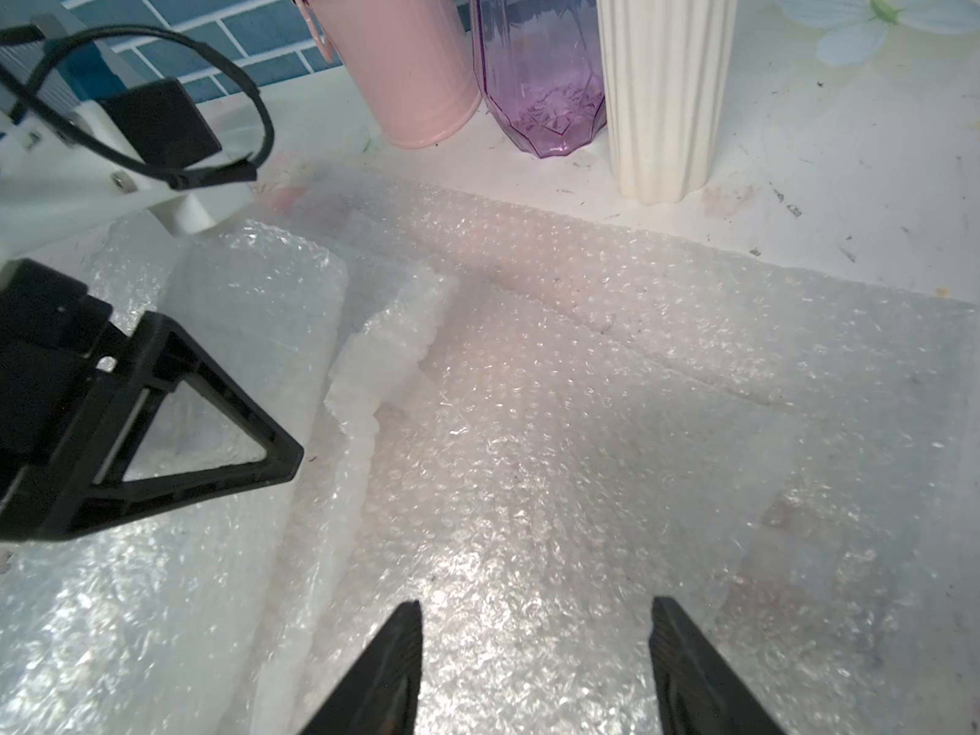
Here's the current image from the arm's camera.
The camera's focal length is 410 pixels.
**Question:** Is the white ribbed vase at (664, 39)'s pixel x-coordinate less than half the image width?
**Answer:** no

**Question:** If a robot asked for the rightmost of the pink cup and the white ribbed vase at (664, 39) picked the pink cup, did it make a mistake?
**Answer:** yes

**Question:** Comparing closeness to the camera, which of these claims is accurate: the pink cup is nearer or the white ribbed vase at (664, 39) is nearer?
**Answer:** the white ribbed vase is nearer

